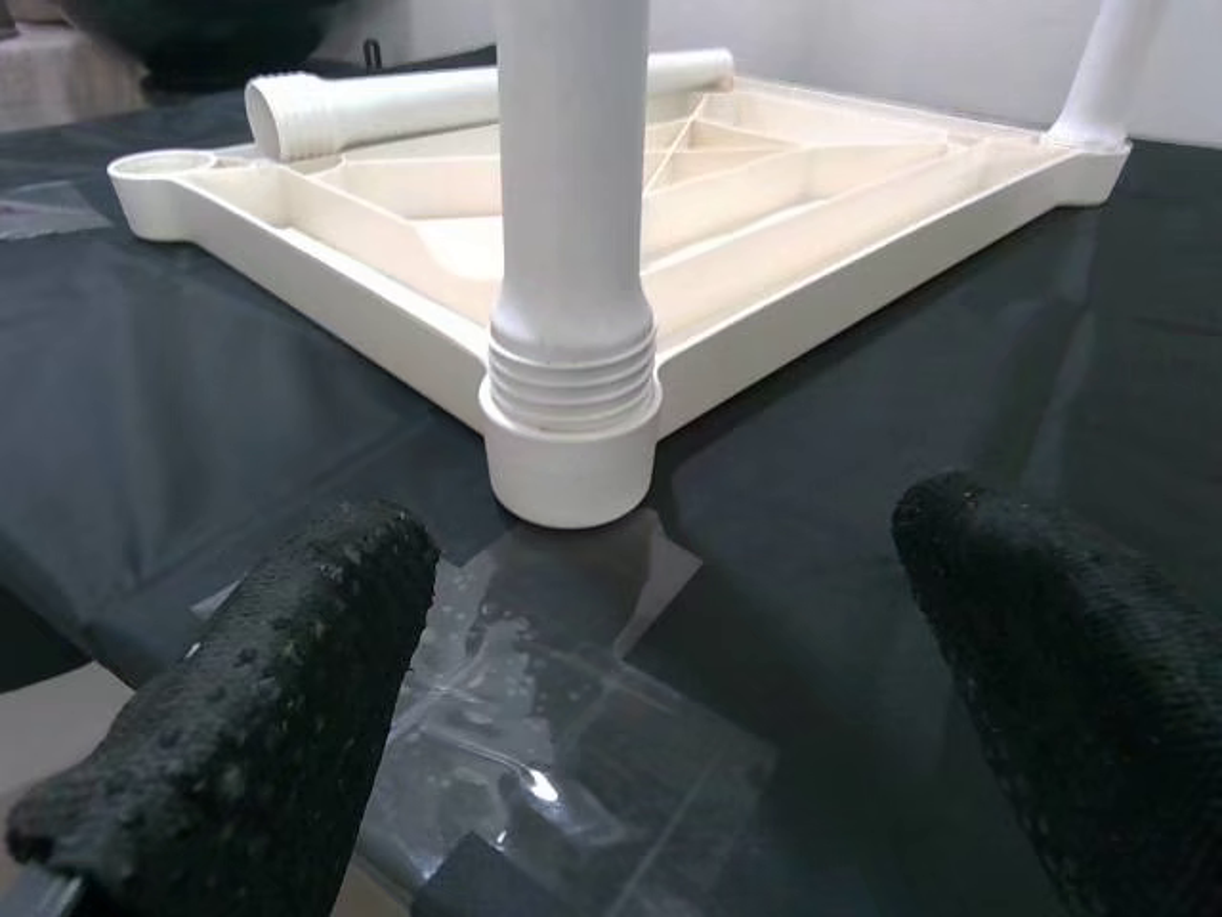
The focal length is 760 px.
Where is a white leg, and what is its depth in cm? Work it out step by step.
Location: (1093, 123)
Edge pixels: (1081, 61), (1139, 80)
Size in the image = sqrt((1139 - 1081)**2 + (80 - 61)**2) = 61 px
True size ~ 3.3 cm
Distance = focal length * true size / size in the image = 760 * 3.3 / 61 = 41.1 cm
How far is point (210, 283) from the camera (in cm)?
32.9
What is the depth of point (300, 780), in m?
0.063
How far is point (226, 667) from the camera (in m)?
0.060
